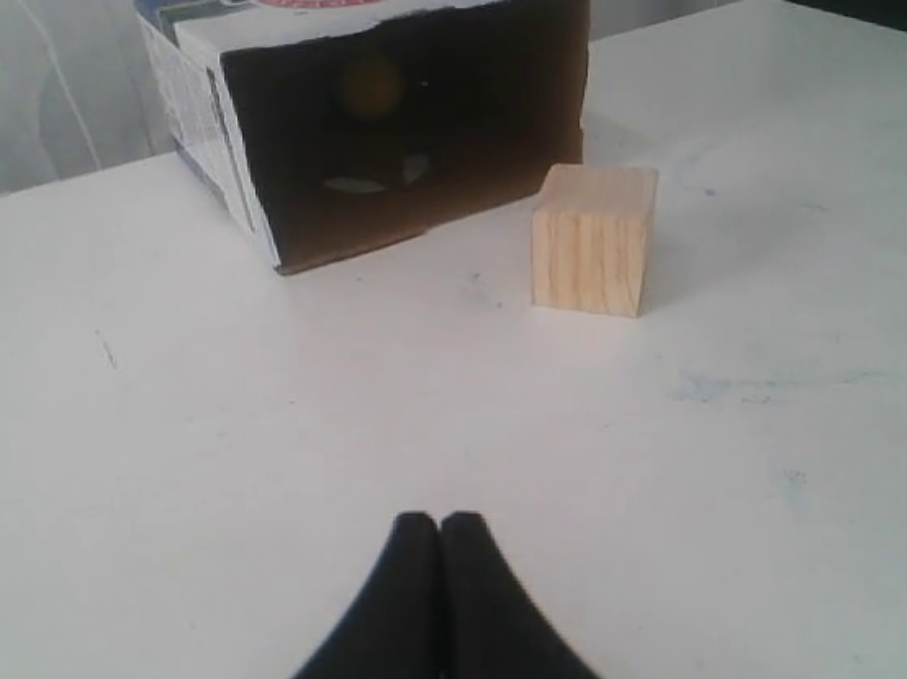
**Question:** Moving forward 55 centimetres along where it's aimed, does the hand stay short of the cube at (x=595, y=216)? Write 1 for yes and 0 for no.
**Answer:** 0

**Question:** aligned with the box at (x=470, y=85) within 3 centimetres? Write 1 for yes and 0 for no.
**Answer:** 0

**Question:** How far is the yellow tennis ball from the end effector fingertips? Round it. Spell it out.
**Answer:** Forty centimetres.

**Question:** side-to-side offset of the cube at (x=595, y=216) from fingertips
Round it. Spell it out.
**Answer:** Eight centimetres to the right.

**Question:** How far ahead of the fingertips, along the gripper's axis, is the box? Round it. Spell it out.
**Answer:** Forty-three centimetres.

